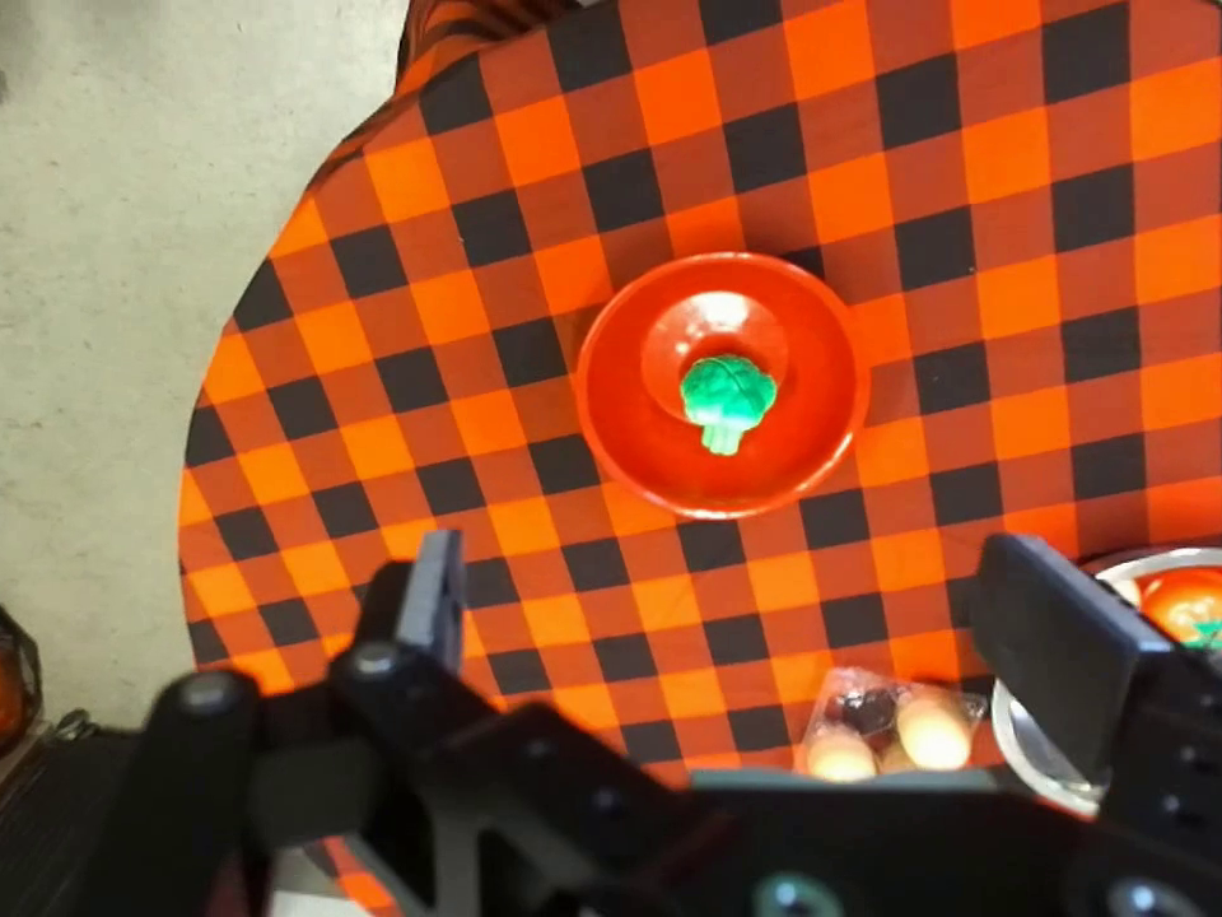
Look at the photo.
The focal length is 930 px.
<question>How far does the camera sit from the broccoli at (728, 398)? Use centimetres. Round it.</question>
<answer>about 54 cm</answer>
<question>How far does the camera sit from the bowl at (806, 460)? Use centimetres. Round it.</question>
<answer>about 56 cm</answer>
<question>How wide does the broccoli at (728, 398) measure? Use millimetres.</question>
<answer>about 51 mm</answer>
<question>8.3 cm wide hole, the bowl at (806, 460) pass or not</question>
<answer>no</answer>
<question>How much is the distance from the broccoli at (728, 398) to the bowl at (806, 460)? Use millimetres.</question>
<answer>about 65 mm</answer>
